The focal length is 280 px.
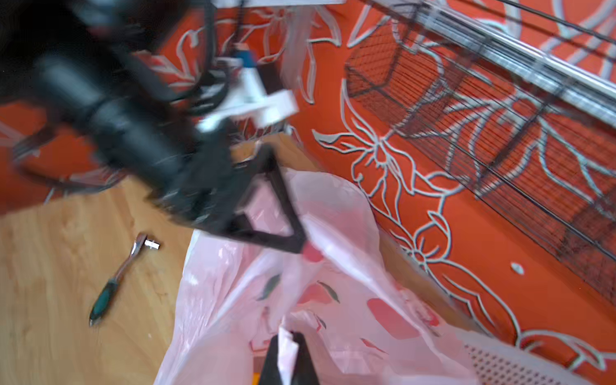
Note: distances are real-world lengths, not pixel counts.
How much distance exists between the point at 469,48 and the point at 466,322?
470 millimetres

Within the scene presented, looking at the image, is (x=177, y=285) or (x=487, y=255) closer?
(x=177, y=285)

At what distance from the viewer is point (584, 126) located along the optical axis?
0.390m

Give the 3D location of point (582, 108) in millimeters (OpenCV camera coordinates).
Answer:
(331, -95, 361)

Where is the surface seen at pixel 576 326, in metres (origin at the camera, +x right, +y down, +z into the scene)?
(0.425, 0.198, 0.475)

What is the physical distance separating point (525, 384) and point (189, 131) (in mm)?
576

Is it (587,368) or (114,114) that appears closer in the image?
(114,114)

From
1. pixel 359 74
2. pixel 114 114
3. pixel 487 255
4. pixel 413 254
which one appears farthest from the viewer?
pixel 413 254

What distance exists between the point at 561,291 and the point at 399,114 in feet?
1.253

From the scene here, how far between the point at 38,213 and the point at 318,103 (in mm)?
630

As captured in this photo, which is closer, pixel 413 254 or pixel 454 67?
pixel 454 67

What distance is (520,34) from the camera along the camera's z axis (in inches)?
15.76

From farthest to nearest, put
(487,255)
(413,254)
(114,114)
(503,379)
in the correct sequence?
(413,254) > (487,255) > (503,379) > (114,114)

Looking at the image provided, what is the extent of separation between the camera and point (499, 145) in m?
0.466

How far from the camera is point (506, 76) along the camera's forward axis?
0.427 metres

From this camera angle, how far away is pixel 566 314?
1.573ft

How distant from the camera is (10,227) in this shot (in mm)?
441

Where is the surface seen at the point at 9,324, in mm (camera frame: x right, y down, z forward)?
(-422, 173, 361)

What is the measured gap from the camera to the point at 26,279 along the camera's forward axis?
1.313 feet

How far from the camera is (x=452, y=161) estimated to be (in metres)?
0.528

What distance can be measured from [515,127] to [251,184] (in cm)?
44.0

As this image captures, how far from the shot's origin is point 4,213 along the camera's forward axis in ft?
1.612

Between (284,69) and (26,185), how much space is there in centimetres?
61.1
